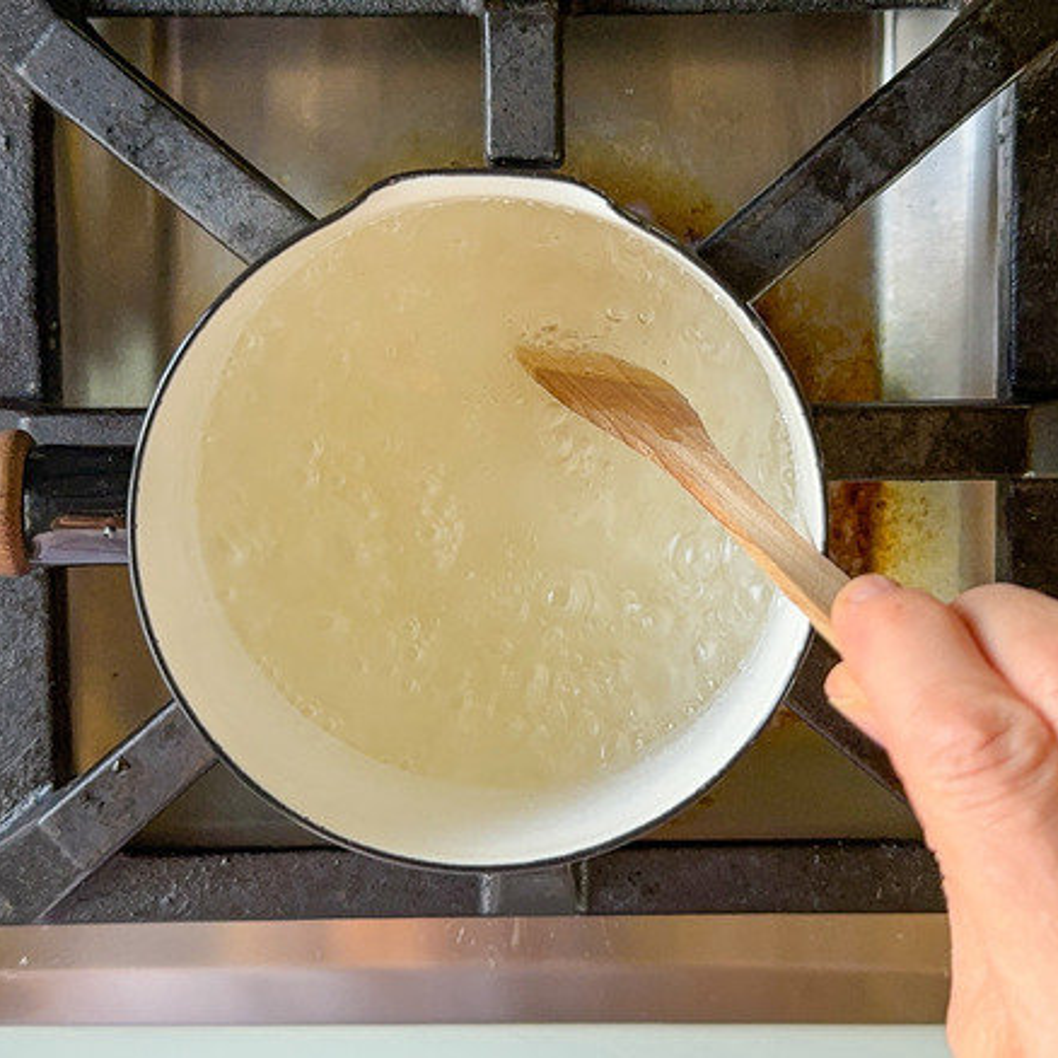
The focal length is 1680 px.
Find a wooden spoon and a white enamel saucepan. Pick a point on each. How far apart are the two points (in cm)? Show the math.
Wooden spoon: at (689, 464), depth ≈ 31.7 cm
White enamel saucepan: at (208, 665), depth ≈ 37.2 cm
Gap across the image ≈ 10.7 cm
Depth gap = 37.2 − 31.7 = 5.5 cm
Distance = √(gap across the image² + depth gap²) = √(10.7² + 5.5²) = 12.0 cm
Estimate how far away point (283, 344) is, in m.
0.389
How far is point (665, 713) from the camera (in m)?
0.394
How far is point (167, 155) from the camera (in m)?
0.376
